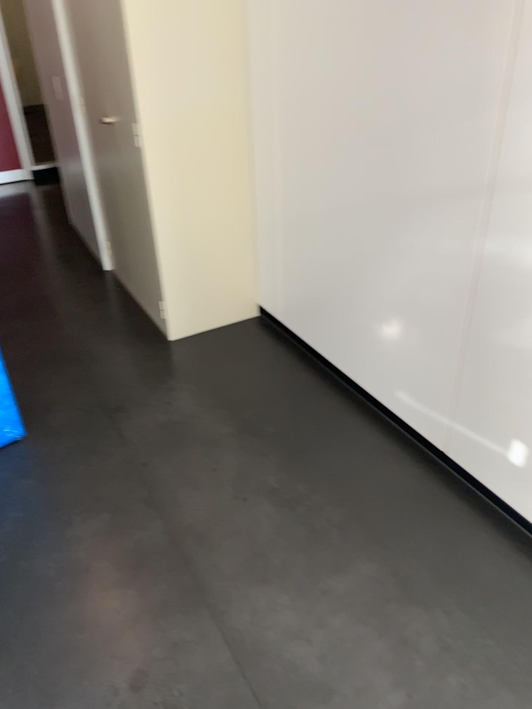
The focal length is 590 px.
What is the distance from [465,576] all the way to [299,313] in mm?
1357

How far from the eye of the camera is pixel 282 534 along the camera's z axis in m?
1.84

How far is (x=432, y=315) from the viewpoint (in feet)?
6.20

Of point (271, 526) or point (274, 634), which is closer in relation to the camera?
point (274, 634)

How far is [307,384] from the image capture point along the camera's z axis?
8.30 ft

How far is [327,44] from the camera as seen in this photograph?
1.98 meters

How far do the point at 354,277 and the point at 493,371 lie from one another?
686mm

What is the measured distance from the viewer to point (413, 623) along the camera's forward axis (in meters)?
1.57

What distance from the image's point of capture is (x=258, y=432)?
2.27m

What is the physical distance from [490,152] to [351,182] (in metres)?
0.63

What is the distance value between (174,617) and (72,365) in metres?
1.44

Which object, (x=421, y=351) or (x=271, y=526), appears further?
(x=421, y=351)

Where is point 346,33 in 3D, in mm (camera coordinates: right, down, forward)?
(253, -1019, 1877)

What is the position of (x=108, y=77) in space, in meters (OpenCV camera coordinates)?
(-0.71, -1.23, 2.63)

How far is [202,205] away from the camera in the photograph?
8.71 feet

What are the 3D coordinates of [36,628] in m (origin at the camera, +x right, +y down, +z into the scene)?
(-0.63, 0.75, 1.59)

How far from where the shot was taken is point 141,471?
82.9 inches

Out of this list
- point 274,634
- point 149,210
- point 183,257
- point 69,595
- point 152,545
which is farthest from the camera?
point 183,257

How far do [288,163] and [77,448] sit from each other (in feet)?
4.61

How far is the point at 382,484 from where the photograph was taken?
2.01m

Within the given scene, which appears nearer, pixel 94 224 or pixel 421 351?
pixel 421 351

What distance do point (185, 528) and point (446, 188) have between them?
1.30 metres

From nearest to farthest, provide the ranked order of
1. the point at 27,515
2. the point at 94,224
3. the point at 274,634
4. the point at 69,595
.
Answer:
1. the point at 274,634
2. the point at 69,595
3. the point at 27,515
4. the point at 94,224
